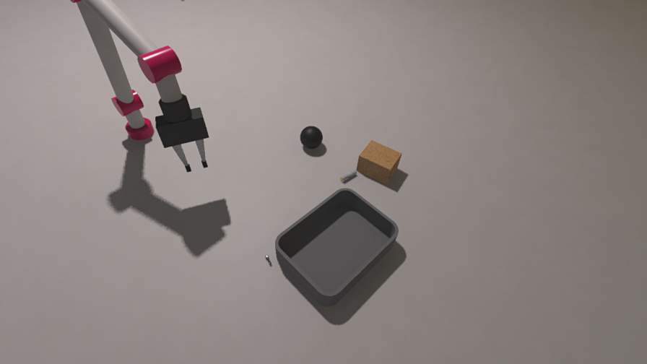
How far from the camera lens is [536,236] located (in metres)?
0.843

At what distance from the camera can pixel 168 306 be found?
68.4 cm

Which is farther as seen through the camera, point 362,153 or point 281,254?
point 362,153

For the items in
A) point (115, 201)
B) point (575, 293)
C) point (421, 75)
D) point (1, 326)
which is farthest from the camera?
point (421, 75)

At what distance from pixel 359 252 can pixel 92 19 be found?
765 mm

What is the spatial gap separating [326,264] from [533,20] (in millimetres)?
1715

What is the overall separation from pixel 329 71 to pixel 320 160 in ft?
1.570

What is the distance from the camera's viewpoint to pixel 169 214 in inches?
32.55

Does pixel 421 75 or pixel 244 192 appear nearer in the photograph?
pixel 244 192

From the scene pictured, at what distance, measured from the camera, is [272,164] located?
955mm

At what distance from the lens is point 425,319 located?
69.4cm

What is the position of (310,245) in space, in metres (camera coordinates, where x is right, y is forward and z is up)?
(-0.030, 0.789, -0.148)

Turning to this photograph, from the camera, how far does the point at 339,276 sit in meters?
0.742

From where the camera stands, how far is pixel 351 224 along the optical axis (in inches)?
32.76

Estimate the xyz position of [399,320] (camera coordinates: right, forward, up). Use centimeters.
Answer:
(15.6, 69.0, -28.3)

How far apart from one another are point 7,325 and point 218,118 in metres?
0.696

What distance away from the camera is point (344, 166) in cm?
96.4
